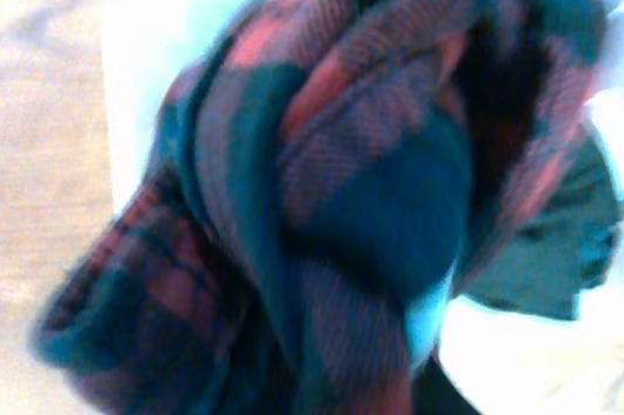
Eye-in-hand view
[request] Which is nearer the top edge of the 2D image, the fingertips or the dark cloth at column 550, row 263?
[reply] the dark cloth at column 550, row 263
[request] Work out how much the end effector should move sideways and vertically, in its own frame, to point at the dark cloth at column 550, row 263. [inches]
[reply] 6.4 right; 4.2 down
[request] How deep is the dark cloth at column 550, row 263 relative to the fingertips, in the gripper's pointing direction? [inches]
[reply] 7.2
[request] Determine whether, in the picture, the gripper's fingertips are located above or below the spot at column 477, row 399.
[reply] above
